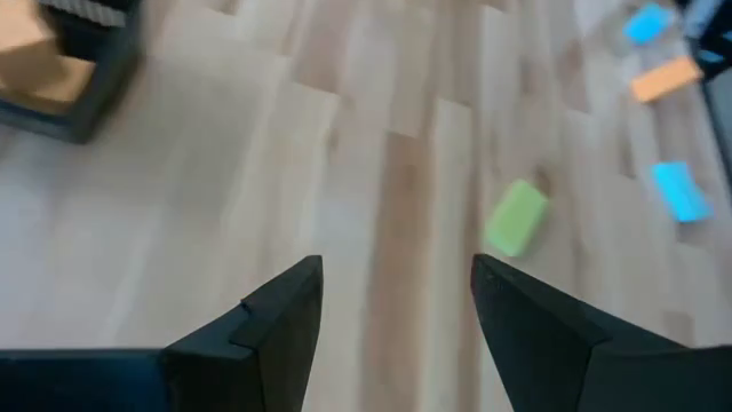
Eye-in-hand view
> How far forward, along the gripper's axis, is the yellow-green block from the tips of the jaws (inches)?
About 7.5 inches
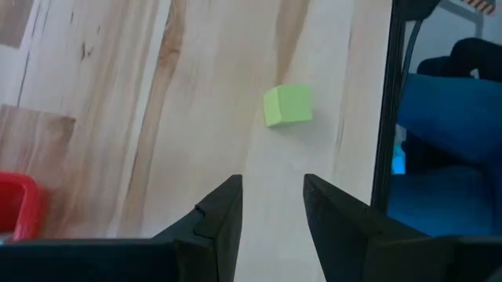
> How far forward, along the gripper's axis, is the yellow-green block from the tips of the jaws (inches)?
About 4.2 inches
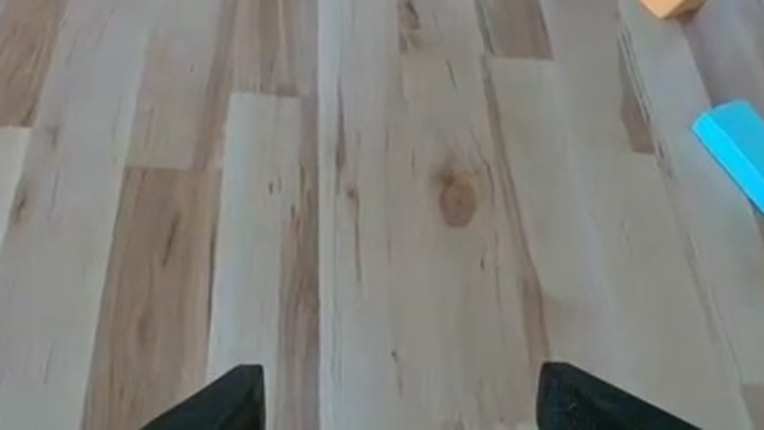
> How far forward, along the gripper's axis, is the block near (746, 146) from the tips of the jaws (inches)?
About 10.1 inches
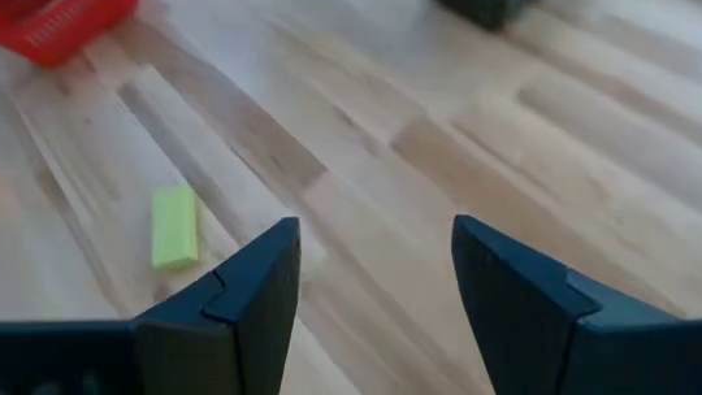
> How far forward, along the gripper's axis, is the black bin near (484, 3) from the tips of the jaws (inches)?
About 10.6 inches
